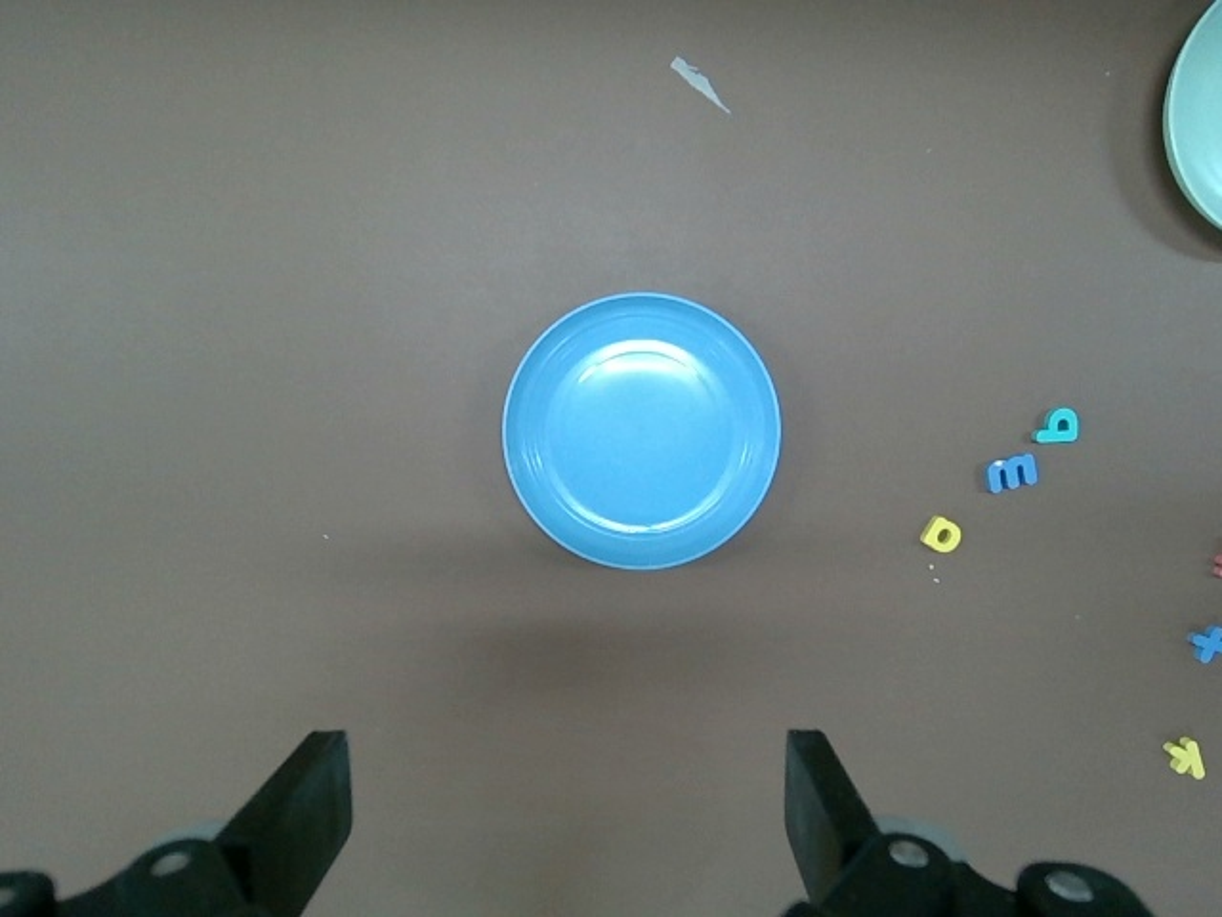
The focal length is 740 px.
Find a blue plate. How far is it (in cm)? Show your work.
Pixel: (642, 411)
Edges: (503, 430), (779, 430)
Span in the image = 779 - 503 = 276 px
True span ≈ 19.7 cm
Distance = focal length · true span / span in the image = 740 · 19.7 / 276 = 52.8 cm
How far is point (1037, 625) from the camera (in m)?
0.57
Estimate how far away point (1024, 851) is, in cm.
59.4
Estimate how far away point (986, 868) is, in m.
0.59
